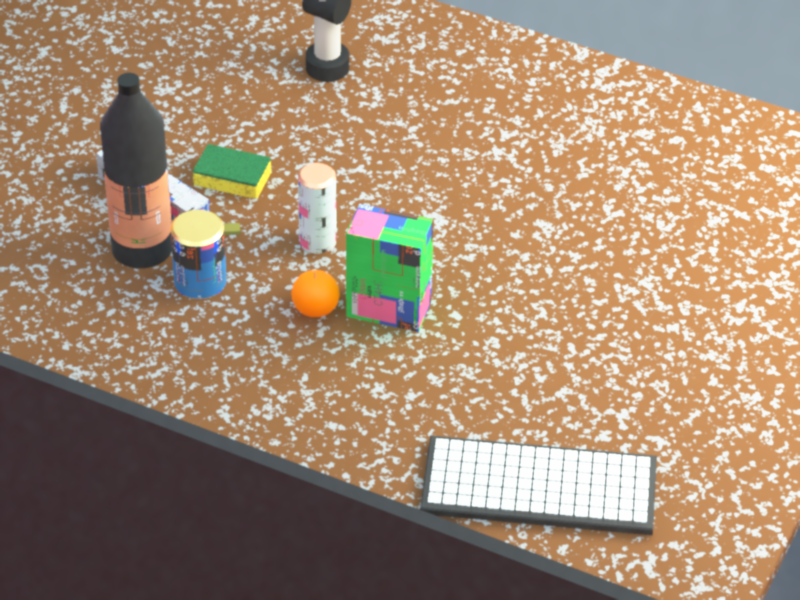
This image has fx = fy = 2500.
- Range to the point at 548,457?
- approx. 3.30 m
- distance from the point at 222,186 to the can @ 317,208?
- approx. 0.21 m
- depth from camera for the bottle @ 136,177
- approx. 3.45 m
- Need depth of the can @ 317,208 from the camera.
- approx. 3.52 m
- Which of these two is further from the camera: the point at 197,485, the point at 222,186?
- the point at 222,186
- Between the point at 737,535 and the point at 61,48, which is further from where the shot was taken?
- the point at 61,48
